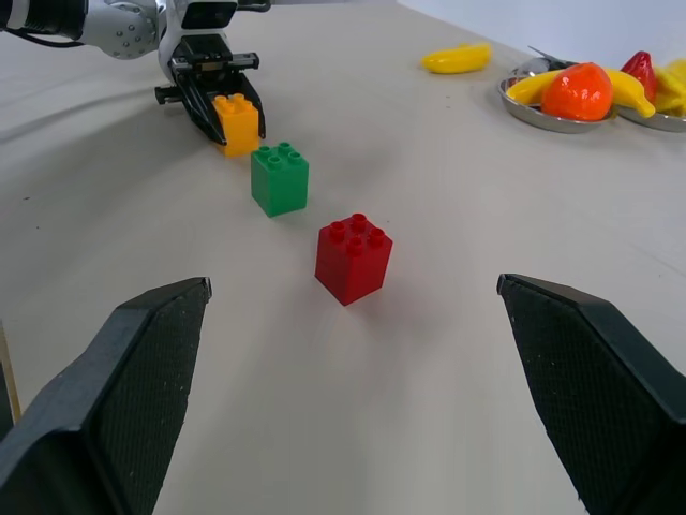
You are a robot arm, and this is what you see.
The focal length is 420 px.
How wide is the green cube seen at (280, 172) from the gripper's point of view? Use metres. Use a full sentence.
The green cube seen at (280, 172) is roughly 0.042 metres across.

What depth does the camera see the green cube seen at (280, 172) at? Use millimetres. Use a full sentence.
Along the camera's viewing axis, the green cube seen at (280, 172) is 288 millimetres out.

